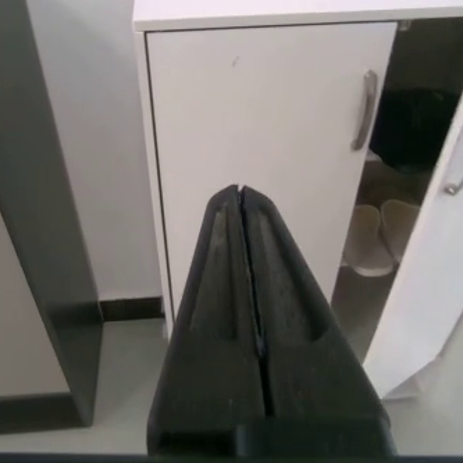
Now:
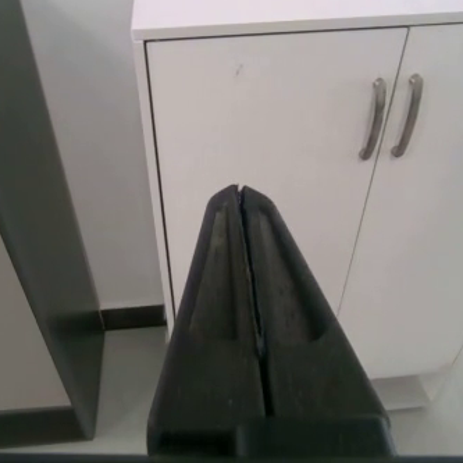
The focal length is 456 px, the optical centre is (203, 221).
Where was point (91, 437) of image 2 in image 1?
[89, 424]
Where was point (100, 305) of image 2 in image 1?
[99, 296]
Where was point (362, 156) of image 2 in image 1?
[353, 147]
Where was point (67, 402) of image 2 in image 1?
[66, 389]
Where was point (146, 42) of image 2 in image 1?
[147, 33]
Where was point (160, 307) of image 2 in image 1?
[158, 299]
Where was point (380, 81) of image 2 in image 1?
[370, 73]
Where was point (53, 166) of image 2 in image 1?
[54, 157]
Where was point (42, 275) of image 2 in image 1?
[43, 263]
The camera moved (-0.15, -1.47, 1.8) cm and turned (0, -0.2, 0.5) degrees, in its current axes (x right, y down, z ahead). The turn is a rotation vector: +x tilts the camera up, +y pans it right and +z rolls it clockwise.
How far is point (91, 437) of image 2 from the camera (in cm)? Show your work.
Match in image 1: (89, 424)
Lens distortion: small
With the camera's turn undone = (89, 424) rotated by (0, 0.2, -0.5) degrees = (92, 425)
Shift in y = 425 - 437 = -12 px
Pixels from centre = 425 - 221 = 204 px
Depth = (focal length · move down - pixels from centre · move ahead) / shift = (456 · (-1.47) - 204 · 1.8) / (-12) = (-670.32 - 367.2) / (-12) = -1037.52 / (-12) = 86.5 cm
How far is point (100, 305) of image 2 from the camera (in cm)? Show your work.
Match in image 1: (99, 296)
Lens distortion: small
With the camera's turn undone = (99, 296) rotated by (0, 0.2, -0.5) degrees = (101, 297)
Shift in y = 297 - 305 = -8 px, too small to triangulate
Depth by eye ≈ 102.8 cm
